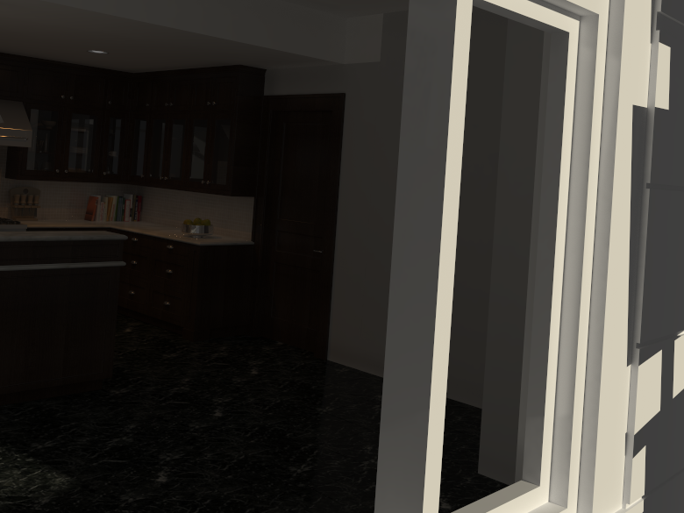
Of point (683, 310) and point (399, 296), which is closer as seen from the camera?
point (399, 296)

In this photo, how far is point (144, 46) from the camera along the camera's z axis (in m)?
6.53

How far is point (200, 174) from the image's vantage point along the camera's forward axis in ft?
25.4

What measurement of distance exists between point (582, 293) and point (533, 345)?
8.9 inches

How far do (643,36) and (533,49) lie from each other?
5.68ft

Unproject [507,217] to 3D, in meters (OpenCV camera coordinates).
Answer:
(0.92, -0.22, 4.30)

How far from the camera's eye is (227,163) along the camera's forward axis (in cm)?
741

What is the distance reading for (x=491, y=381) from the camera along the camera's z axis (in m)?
4.42

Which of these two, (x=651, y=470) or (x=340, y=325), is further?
(x=340, y=325)

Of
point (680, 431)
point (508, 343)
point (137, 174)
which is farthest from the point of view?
point (137, 174)

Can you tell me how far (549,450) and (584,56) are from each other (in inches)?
49.0

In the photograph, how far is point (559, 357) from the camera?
2.48 metres

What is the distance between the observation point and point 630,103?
242 cm

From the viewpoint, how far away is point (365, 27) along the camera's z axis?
6473mm

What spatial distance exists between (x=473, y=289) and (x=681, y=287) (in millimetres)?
2939

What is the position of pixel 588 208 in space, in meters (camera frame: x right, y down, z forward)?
(0.77, -0.15, 2.39)

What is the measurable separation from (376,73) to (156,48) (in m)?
1.91

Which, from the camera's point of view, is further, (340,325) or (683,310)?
(340,325)

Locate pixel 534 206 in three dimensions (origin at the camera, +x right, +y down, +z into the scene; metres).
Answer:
(0.65, -0.17, 2.58)

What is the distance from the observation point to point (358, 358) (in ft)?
21.8

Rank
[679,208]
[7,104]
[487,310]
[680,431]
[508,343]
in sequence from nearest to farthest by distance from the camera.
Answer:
[679,208] → [680,431] → [508,343] → [487,310] → [7,104]

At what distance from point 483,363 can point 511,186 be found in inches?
73.0

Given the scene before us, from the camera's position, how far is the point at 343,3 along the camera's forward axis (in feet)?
19.8
